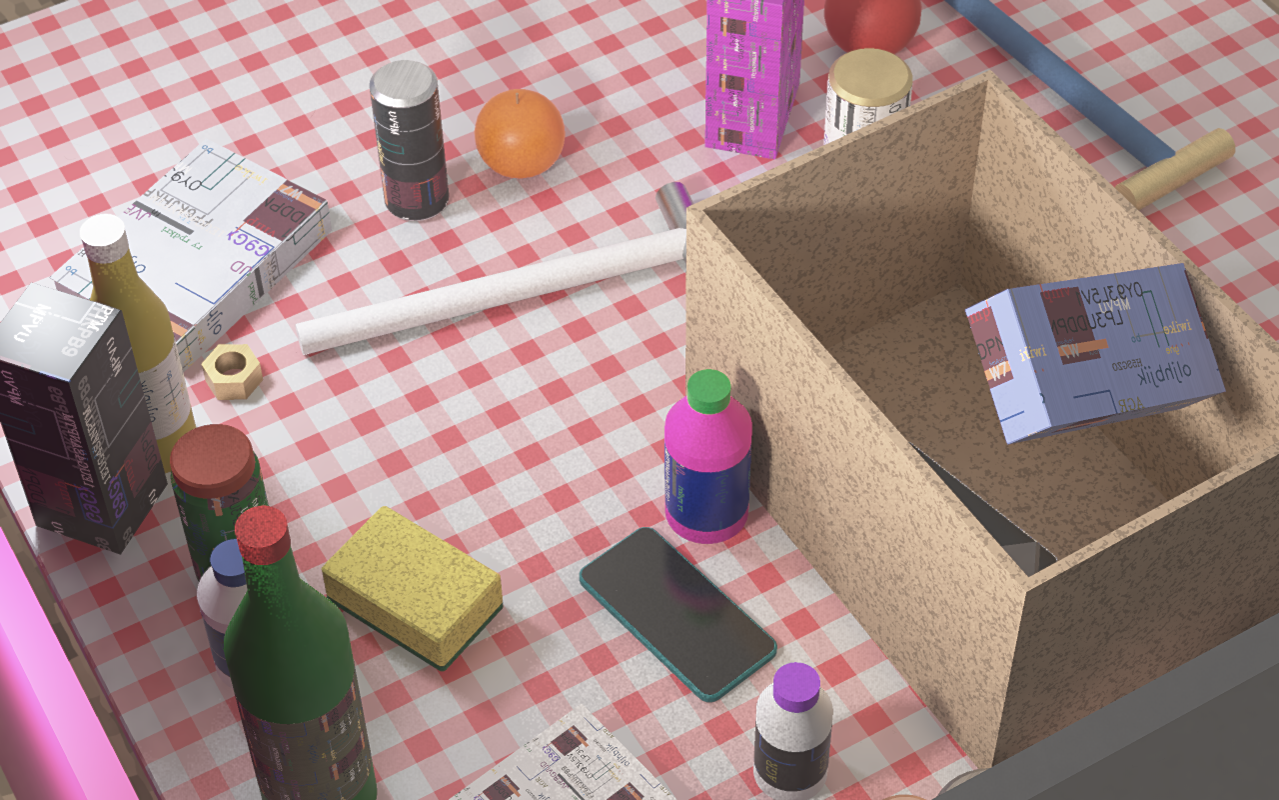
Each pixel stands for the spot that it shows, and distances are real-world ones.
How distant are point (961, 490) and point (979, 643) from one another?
0.791ft

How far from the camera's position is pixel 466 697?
1646 mm

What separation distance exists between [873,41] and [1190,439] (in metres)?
0.503

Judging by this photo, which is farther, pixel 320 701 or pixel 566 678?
pixel 566 678

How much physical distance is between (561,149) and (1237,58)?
59.5 cm

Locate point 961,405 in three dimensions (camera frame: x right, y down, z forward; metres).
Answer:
(0.244, 0.004, 1.805)

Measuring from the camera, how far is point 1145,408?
1.543 meters

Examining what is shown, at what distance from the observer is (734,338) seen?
166.2cm

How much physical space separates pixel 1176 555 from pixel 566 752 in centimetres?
41.7

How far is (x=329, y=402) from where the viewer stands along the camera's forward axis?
5.961 ft

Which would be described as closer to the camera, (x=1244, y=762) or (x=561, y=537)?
(x=1244, y=762)

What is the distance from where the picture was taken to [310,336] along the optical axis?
1.830 m

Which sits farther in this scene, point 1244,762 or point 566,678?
point 566,678

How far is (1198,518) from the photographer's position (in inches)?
58.88

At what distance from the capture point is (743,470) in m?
1.682

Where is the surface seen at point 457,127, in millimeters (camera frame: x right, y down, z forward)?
(-154, -229, 2008)

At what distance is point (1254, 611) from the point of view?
1.654 m
